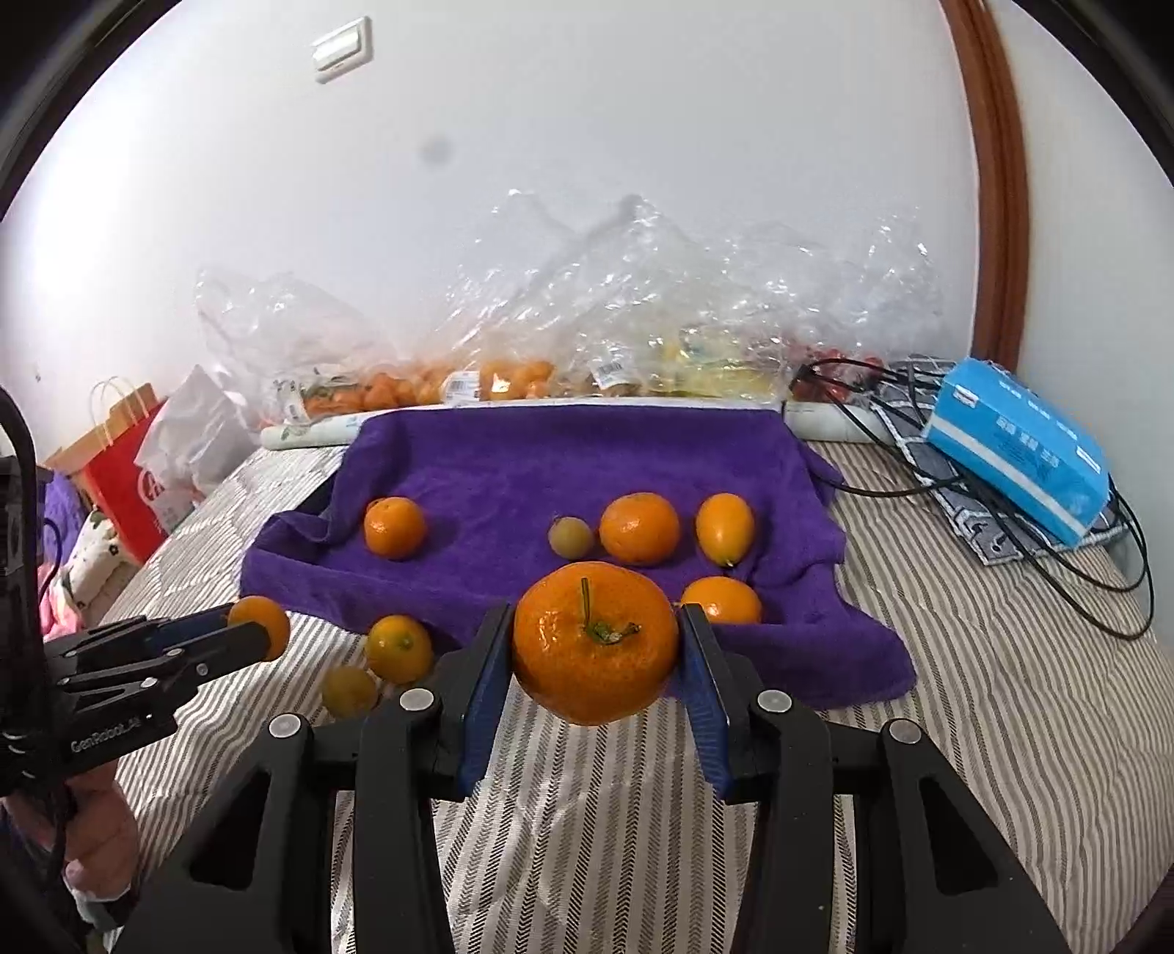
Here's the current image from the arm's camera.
What's the actual width across the large orange at 596,641? Answer: Roughly 0.039 meters.
Report the point-to-point distance between the large orange at 596,641 and the striped bedcover at 593,839. Answer: Roughly 0.099 meters.
Work out how far the large orange at 596,641 is from the camera's viewpoint. Answer: Roughly 0.096 meters.
